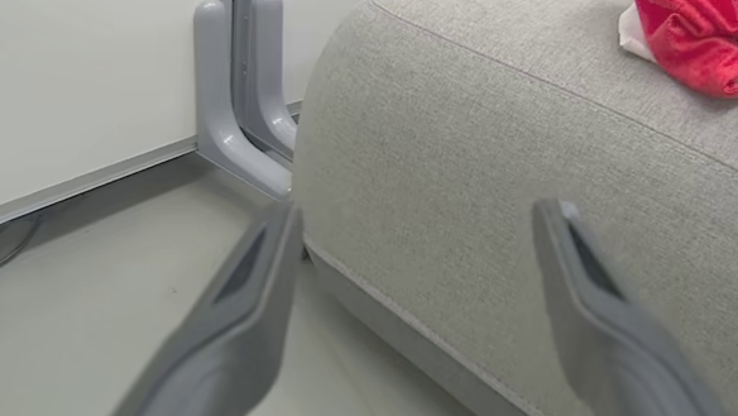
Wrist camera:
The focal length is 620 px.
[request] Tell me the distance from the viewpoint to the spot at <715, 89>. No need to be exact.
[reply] around 32 cm
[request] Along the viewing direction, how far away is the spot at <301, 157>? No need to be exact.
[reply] around 54 cm
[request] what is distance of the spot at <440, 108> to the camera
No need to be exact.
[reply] around 41 cm
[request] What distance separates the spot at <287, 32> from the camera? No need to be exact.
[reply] around 78 cm
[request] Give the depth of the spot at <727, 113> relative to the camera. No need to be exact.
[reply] around 32 cm
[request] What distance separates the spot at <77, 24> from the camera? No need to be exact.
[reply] around 58 cm
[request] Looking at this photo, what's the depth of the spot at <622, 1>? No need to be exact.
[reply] around 43 cm
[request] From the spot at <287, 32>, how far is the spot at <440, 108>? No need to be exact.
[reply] around 43 cm
